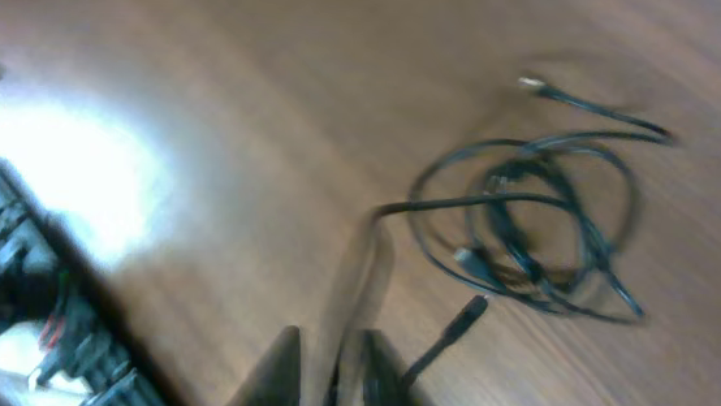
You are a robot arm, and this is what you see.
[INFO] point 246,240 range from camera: 461 mm
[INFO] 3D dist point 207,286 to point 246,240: 68 mm
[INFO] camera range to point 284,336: 443 mm
